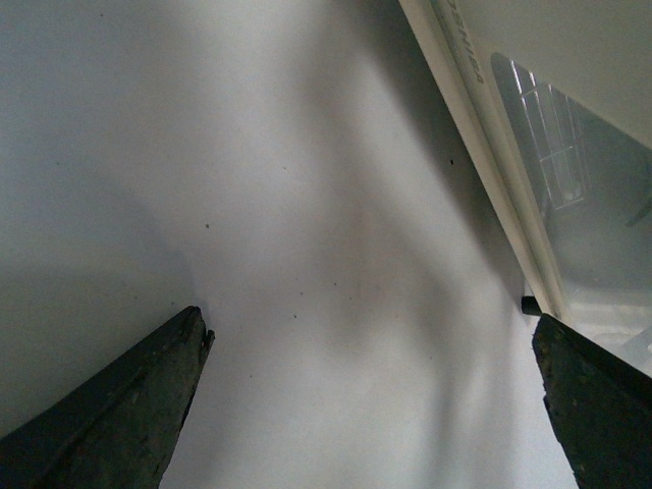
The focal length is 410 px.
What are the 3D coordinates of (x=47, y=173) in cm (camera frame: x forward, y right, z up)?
(7.5, -5.2, 1.4)

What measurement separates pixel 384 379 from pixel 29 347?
0.130 m

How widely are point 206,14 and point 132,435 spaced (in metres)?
0.099

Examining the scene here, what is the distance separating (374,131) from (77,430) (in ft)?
0.469

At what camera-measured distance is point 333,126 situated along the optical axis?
14.5cm

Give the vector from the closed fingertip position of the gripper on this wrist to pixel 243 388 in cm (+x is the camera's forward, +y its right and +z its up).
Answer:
(0.8, -3.1, -1.6)

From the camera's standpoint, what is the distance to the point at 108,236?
8.4 cm

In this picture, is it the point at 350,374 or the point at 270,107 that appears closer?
the point at 270,107

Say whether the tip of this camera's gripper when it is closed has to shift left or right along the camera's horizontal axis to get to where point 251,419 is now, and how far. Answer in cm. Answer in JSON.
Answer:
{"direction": "left", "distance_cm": 2.9}

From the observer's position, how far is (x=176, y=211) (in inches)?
3.77

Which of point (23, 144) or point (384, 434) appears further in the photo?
point (384, 434)

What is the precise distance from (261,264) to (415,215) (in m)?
0.102

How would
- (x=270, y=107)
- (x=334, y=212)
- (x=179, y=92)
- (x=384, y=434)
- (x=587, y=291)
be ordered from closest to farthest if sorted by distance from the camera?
(x=179, y=92) < (x=270, y=107) < (x=334, y=212) < (x=384, y=434) < (x=587, y=291)

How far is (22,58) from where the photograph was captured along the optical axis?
0.239 ft

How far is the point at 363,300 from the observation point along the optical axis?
158 mm

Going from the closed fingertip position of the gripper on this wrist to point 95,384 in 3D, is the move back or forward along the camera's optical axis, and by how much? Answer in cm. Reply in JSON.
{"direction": "back", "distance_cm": 3.1}

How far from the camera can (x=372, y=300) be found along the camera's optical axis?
6.43 inches

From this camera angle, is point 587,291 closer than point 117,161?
No

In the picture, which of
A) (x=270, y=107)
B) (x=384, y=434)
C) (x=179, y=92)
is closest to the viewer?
(x=179, y=92)

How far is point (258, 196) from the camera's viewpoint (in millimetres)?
116

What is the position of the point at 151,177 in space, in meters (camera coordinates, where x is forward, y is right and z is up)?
(0.091, -0.039, 0.016)

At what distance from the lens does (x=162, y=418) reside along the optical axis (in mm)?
81

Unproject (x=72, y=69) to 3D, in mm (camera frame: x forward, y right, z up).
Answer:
(79, -50, 36)

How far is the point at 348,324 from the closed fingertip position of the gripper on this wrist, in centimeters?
4.9

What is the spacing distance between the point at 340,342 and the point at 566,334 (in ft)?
0.251

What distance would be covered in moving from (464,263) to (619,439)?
179mm

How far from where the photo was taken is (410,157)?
0.191 meters
